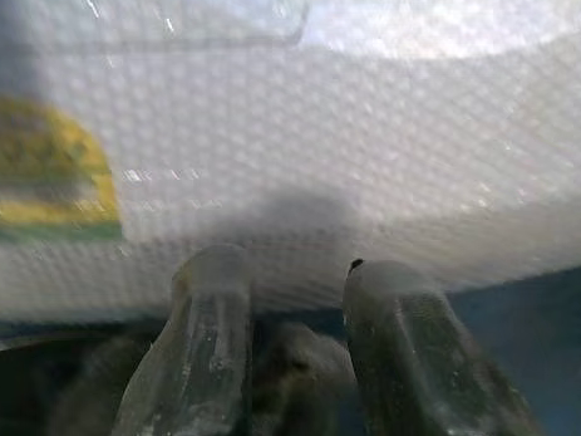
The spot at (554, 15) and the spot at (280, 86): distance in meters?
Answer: 0.128 m
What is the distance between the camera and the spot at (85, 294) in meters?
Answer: 0.272 m
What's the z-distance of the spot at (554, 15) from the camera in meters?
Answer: 0.234 m
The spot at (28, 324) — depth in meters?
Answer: 0.284 m
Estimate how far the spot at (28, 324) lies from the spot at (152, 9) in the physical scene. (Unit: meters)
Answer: 0.197 m
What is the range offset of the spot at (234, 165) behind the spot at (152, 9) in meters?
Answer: 0.045 m
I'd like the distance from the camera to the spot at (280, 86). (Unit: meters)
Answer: 0.220 m
